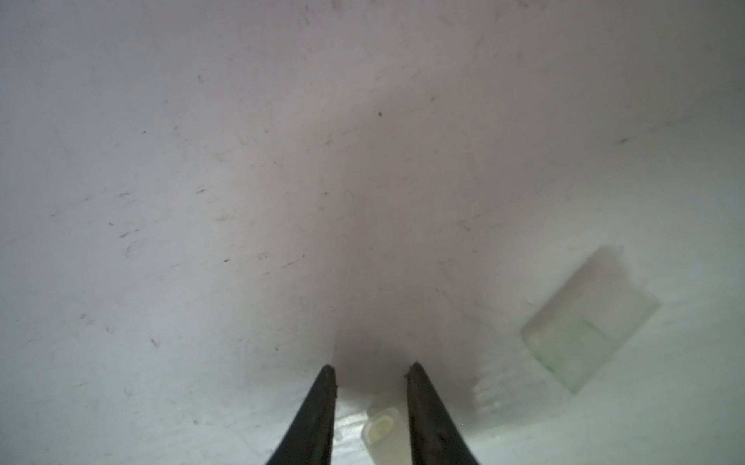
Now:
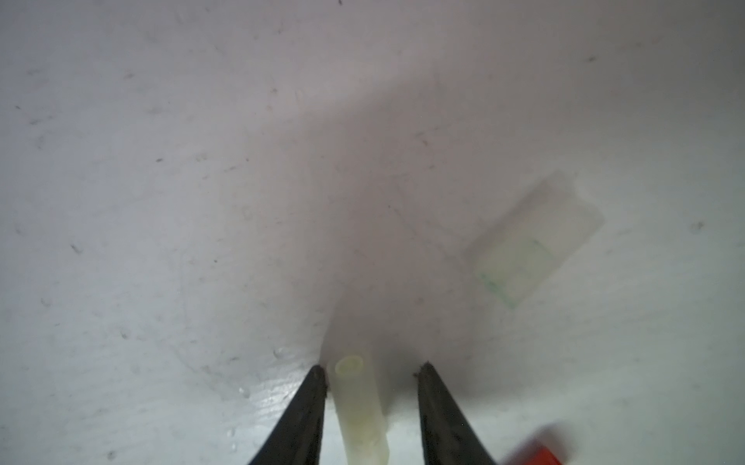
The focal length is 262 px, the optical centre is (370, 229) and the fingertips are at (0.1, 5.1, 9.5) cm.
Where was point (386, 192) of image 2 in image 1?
[432, 276]
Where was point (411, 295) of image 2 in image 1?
[465, 375]
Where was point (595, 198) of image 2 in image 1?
[647, 277]
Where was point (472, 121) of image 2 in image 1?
[512, 206]
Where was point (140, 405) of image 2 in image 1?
out of view
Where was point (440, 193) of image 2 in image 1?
[486, 275]
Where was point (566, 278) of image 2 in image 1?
[627, 360]
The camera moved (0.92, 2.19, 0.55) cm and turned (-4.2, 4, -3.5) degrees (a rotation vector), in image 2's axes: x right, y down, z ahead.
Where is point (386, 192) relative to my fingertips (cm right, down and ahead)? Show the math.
Match in image 1: (432, 276)
Lens distortion: small, but non-square pixels can throw off triangulation
Depth: about 8.9 cm
Right of the camera = (x - centre x) * depth / focal length = (386 - 370) * 8.9 / 262 = 0.5 cm
Down from the camera = (y - centre y) * depth / focal length = (192 - 229) * 8.9 / 262 = -1.3 cm
From the fingertips = (right, down, depth) - fingertips = (0.5, -1.3, 8.9) - (0.1, 5.1, 9.5) = (0.4, -6.4, -0.6) cm
Is that point where the fingertips would close? no
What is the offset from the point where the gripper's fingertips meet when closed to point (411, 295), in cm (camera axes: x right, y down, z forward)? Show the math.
Match in image 1: (465, 375)
Lens distortion: small, but non-square pixels can throw off triangulation
Depth: about 9.3 cm
Right of the camera: about 1.5 cm
Down from the camera: about 2.2 cm
From the fingertips = (right, down, depth) - fingertips = (1.5, 2.2, 9.3) - (0.1, 5.1, 9.5) = (1.4, -2.9, -0.2) cm
Is that point where the fingertips would close? no
